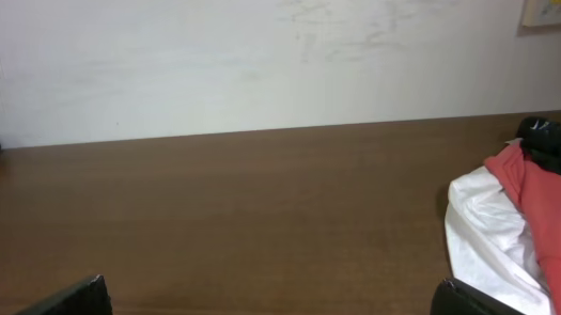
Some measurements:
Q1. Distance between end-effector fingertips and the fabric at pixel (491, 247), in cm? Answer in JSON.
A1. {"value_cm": 29.9}

